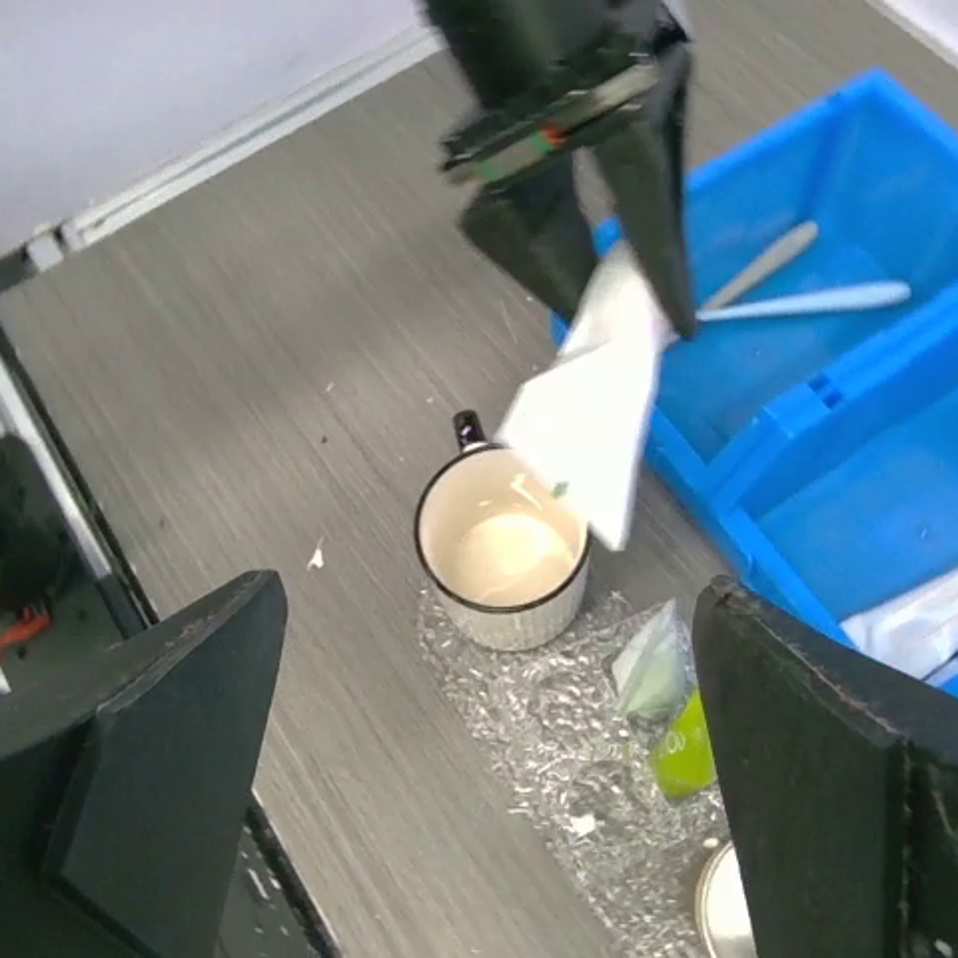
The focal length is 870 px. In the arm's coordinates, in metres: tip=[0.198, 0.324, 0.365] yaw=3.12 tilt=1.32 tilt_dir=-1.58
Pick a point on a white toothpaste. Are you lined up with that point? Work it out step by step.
White toothpaste: at (911, 633)
Where the gripper would land if it went straight down: (525, 802)
Error right in the picture ≈ 0.212 m
Error up in the picture ≈ 0.083 m
Picture right, in the arm's axes = (cos(yaw), sin(yaw)) = (cos(3.12), sin(3.12)) = (-1.000, 0.022)
Picture up, in the arm's axes = (-sin(yaw), cos(yaw)) = (-0.022, -1.000)
Move = error right * picture right + error up * picture up = 0.212 * (-1.000, 0.022) + 0.083 * (-0.022, -1.000) = (-0.214, -0.078) m
New position = tip + move = (0.198, 0.324) + (-0.214, -0.078) = (-0.016, 0.246) m
Length of the move = sqrt((-0.214)^2 + (-0.078)^2) = 0.228 m
Lined up (within 0.02 m)? 0.228 >= 0.02, so no
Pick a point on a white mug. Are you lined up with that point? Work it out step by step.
White mug: at (499, 537)
Where the gripper would land if it went straight down: (525, 802)
Error right in the picture ≈ -0.012 m
Error up in the picture ≈ 0.135 m
Picture right, in the arm's axes = (cos(yaw), sin(yaw)) = (cos(3.12), sin(3.12)) = (-1.000, 0.022)
Picture up, in the arm's axes = (-sin(yaw), cos(yaw)) = (-0.022, -1.000)
Move = error right * picture right + error up * picture up = -0.012 * (-1.000, 0.022) + 0.135 * (-0.022, -1.000) = (0.009, -0.135) m
New position = tip + move = (0.198, 0.324) + (0.009, -0.135) = (0.207, 0.189) m
Length of the move = sqrt(0.009^2 + (-0.135)^2) = 0.135 m
Lined up (within 0.02 m)? 0.135 >= 0.02, so no
